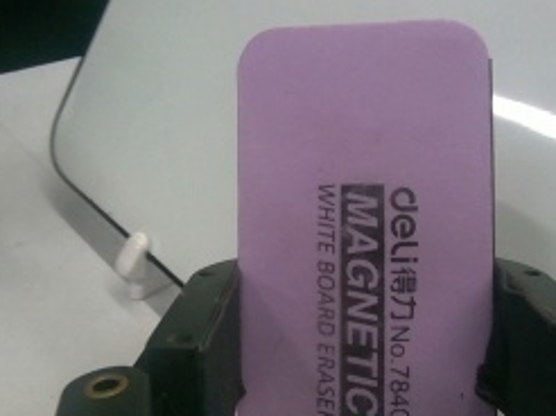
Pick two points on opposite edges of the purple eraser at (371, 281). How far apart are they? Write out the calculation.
True size ≈ 4.9 cm
Endpoints: (242, 281), (491, 281)
Size in the image = 491 − 242 = 249 px
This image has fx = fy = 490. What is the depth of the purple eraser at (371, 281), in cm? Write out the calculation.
Depth = focal length × true size / size in the image = 490 × 4.9 / 249 = 9.6 cm
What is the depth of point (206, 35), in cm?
23.3
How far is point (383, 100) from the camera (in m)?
0.09
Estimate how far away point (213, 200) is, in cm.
21.8
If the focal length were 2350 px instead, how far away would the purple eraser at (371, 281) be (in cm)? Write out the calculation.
Depth = focal length × true size / size in the image = 2350 × 4.9 / 249 = 46.2 cm
